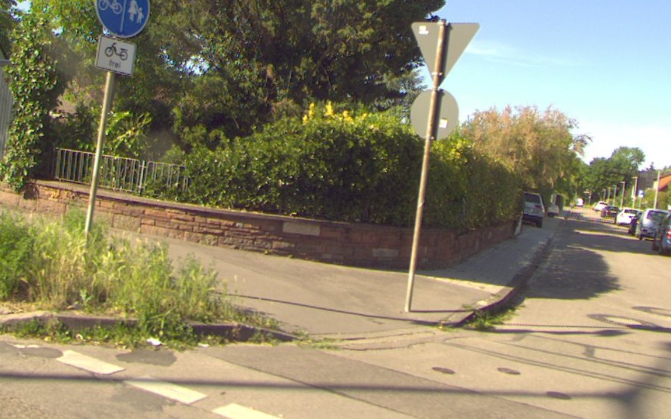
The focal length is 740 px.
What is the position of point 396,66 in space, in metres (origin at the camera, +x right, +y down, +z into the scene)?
(2.20, -5.07, 27.55)

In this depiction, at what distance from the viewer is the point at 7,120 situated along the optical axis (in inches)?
448

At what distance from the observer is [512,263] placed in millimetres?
16132

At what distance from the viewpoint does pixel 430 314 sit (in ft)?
29.6

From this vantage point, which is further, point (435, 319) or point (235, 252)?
point (235, 252)

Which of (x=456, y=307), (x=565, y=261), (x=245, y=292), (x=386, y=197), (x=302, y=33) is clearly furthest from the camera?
(x=302, y=33)

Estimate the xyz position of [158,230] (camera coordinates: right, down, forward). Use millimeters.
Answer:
(-2496, 293, 10305)

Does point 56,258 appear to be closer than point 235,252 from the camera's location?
Yes

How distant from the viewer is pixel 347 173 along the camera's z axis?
10883 mm

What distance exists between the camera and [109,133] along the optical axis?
35.6ft

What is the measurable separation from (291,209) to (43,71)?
14.0 feet

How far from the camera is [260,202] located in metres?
10.4

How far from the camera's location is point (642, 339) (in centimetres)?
972

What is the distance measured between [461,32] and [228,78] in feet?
59.3

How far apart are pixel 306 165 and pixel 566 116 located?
115 feet

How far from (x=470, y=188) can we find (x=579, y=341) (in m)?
4.85

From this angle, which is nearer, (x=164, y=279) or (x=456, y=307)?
(x=164, y=279)

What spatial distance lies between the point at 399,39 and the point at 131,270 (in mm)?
19693

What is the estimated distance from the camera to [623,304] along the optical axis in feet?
42.8

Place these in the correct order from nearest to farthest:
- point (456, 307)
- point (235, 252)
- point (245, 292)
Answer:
point (245, 292) → point (456, 307) → point (235, 252)

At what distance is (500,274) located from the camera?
13.7 meters

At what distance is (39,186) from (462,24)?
6.65m

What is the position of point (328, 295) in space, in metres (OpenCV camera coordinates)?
(-0.11, 0.97, 8.95)
